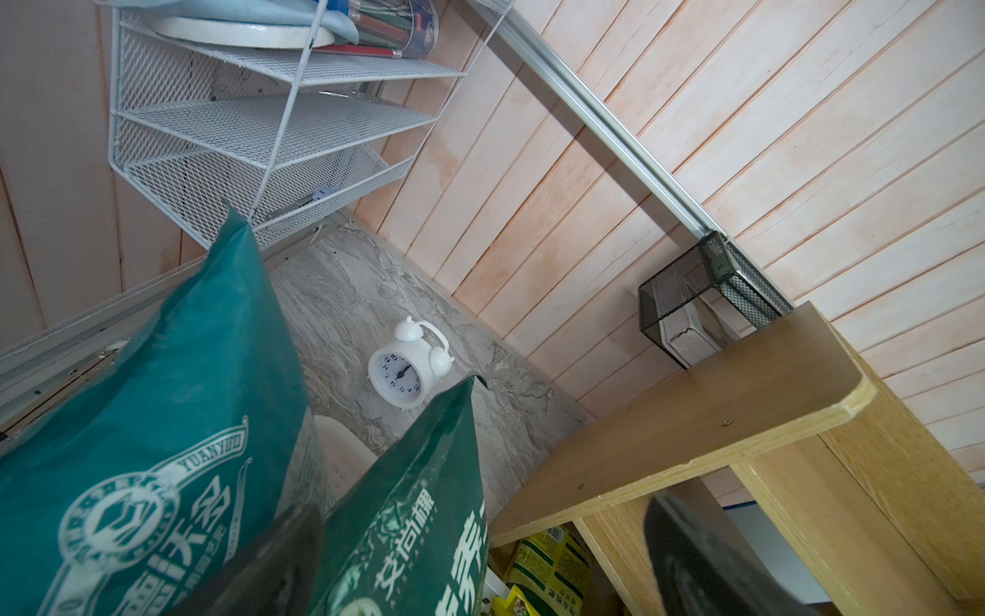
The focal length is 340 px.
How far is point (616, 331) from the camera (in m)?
0.633
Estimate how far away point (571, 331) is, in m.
0.656
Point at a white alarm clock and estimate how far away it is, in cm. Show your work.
Position in the image: (408, 364)
Opposite edges: (387, 342), (434, 384)
Size in the image = √((434 - 387)² + (384 - 342)²) = 63 px
Real size ≈ 7.6 cm
Distance = focal length × real size / size in the image = 340 × 7.6 / 63 = 41.0 cm
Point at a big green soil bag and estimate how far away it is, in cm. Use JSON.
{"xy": [162, 467], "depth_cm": 10.0}
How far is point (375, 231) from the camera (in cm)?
66.3
